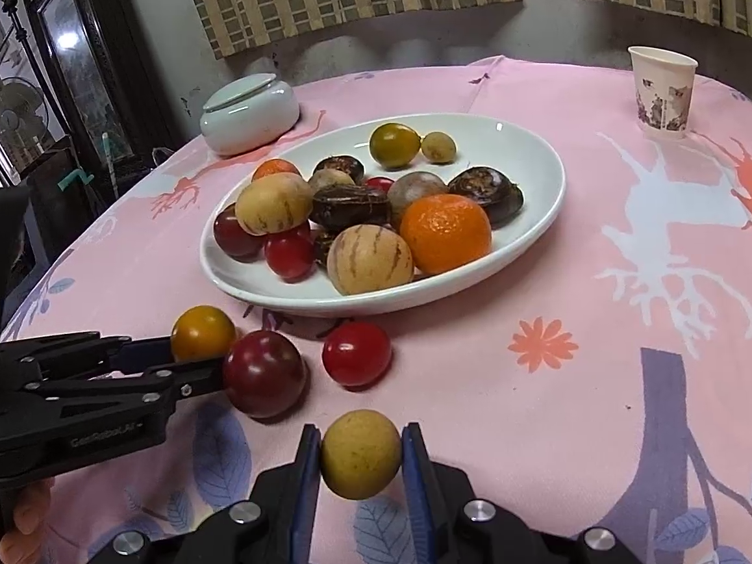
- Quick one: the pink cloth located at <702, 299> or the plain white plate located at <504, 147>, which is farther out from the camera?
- The plain white plate
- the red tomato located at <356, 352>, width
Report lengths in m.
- 0.032 m
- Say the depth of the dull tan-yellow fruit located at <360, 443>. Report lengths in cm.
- 10.9 cm
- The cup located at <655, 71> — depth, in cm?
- 22.2 cm
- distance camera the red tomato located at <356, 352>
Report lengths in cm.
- 17.7 cm
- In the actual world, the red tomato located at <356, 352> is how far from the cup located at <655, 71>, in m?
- 0.358 m
